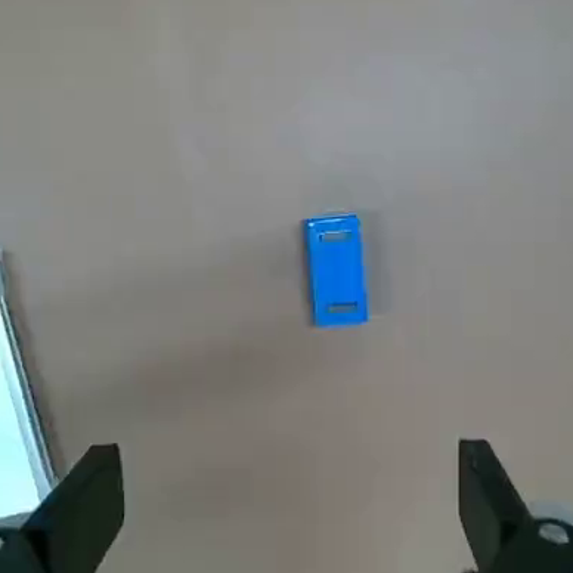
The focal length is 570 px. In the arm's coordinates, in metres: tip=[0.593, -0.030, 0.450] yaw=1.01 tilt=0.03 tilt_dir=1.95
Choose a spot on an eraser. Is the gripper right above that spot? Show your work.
Eraser: at (335, 272)
Going straight down, the gripper lands at: (311, 264)
Gap right in the image ≈ 0.023 m
Gap up in the image ≈ -0.009 m
Image right, in the arm's axes = (cos(yaw), sin(yaw)) = (cos(1.01), sin(1.01)) = (0.532, 0.847)
Image up, in the arm's axes = (-sin(yaw), cos(yaw)) = (-0.847, 0.532)
Move = gap right × image right + gap up × image up = 0.023 × (0.532, 0.847) + (-0.009) × (-0.847, 0.532) = (0.020, 0.015) m
Goal = tip + move = (0.593, -0.030) + (0.020, 0.015) = (0.613, -0.015) m
Length of the move = √(0.020² + 0.015²) = 0.025 m
Lined up (within 0.02 m)? 0.025 ≥ 0.02, so no
